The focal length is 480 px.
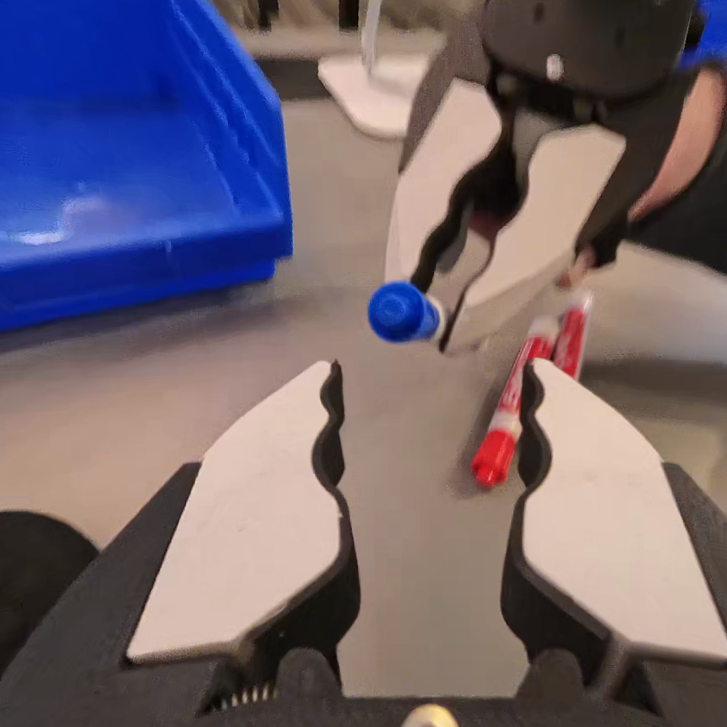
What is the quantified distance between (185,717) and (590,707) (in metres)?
0.043

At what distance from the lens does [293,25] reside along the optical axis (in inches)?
110.63

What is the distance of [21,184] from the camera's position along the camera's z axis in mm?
379

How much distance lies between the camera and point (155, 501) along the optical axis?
84 mm

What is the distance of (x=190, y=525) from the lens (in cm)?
7.9

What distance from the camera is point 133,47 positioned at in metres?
0.451

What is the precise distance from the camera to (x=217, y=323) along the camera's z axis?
30.1 cm

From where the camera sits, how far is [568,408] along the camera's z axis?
95 millimetres

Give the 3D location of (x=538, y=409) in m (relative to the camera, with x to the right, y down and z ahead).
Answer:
(0.038, 0.010, 0.096)

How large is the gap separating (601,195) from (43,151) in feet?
1.343

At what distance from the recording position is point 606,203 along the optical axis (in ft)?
0.511

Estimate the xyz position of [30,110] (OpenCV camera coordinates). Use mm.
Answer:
(-257, -196, 447)

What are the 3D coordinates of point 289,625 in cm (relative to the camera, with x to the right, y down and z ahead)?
(-0.9, 3.6, 6.4)

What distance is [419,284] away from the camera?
0.578ft
